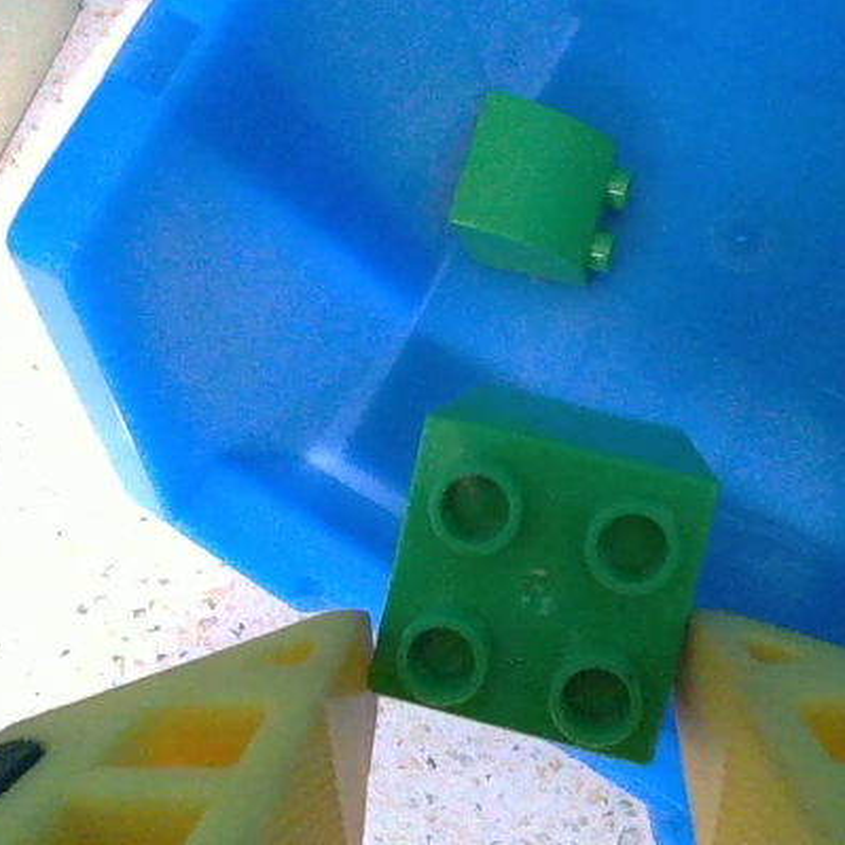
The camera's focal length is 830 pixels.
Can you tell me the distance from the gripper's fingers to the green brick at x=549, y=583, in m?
0.013 metres
